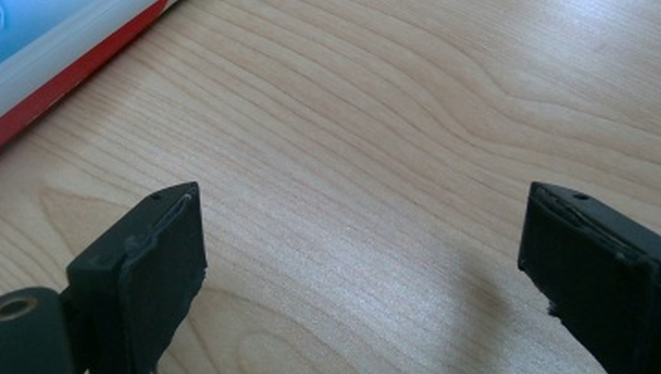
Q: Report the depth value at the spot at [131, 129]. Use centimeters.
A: Around 13.5 cm.
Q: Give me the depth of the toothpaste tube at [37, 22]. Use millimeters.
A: Around 118 mm.
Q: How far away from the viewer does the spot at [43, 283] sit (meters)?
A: Around 0.110 m.
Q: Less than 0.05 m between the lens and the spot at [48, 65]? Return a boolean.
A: False
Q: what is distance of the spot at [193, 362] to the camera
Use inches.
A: Around 4.0 in.
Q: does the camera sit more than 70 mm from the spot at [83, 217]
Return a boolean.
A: True
